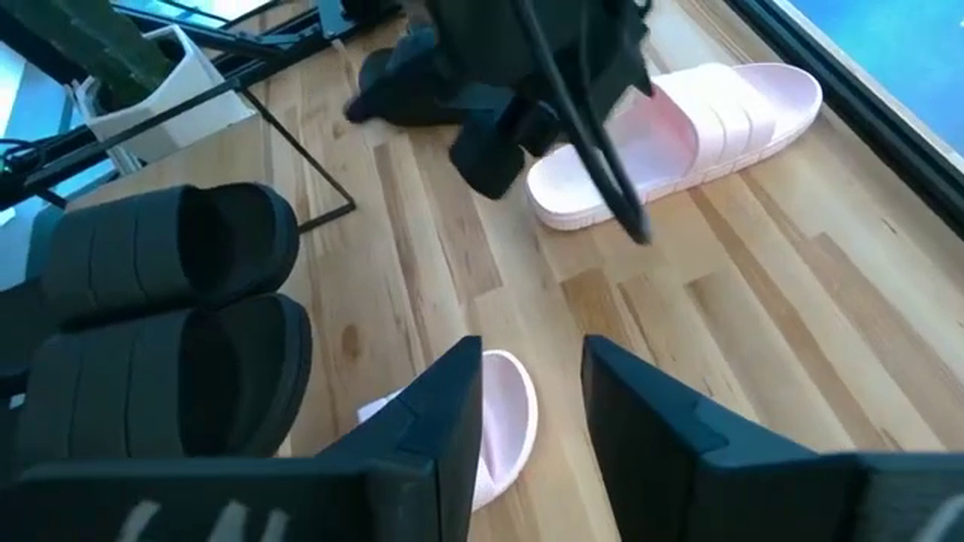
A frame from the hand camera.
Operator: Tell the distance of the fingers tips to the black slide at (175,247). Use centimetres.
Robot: About 26.5 centimetres.
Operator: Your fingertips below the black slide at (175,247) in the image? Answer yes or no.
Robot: Yes.
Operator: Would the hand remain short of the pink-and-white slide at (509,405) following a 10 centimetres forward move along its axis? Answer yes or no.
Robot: Yes.
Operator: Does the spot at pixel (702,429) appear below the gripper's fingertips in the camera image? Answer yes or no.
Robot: Yes.
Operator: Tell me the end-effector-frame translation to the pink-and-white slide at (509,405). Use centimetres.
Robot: Right 0.3 centimetres, then down 18.1 centimetres, then forward 23.1 centimetres.
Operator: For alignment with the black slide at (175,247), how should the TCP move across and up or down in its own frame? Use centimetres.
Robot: Left 19.7 centimetres, then down 3.1 centimetres.
